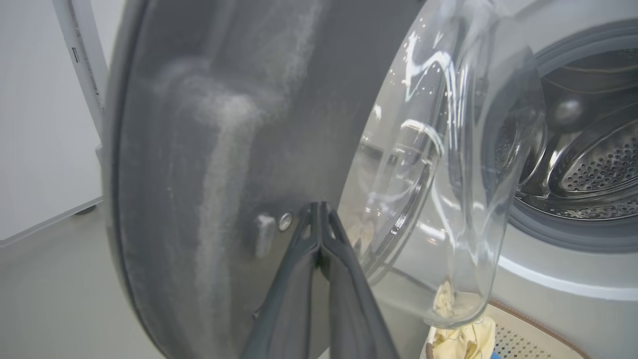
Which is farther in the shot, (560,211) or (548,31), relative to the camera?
(560,211)

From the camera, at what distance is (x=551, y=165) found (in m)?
0.388

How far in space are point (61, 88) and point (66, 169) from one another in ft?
0.589

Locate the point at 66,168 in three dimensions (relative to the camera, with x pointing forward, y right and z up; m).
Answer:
(0.501, -0.541, 0.013)

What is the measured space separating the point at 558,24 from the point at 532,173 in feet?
0.748

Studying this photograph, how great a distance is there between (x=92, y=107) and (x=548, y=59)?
2.594ft

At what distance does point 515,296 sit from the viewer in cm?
45.4

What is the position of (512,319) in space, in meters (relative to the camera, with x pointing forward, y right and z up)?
(0.458, 0.376, -0.283)

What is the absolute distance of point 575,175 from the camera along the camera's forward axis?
14.57 inches

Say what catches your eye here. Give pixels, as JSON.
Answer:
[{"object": "door", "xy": [209, 149]}]

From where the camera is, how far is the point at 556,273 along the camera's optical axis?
0.409m

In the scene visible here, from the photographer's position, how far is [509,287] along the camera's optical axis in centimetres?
45.5

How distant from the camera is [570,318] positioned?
15.83 inches

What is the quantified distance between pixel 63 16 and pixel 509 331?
98.9 centimetres

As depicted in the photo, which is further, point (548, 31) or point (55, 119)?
point (55, 119)

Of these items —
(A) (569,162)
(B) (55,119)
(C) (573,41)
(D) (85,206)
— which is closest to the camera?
(C) (573,41)

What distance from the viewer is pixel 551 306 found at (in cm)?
41.9

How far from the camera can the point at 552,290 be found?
40.8 centimetres
